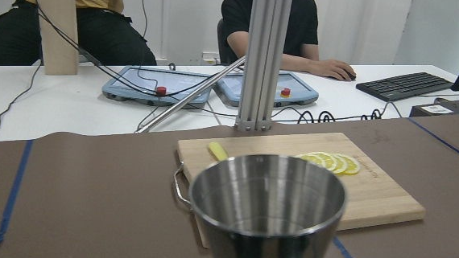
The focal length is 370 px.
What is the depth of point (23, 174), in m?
0.547
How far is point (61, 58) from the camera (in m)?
1.157
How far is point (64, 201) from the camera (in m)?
0.503
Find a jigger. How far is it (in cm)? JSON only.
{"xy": [268, 210], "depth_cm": 14.8}
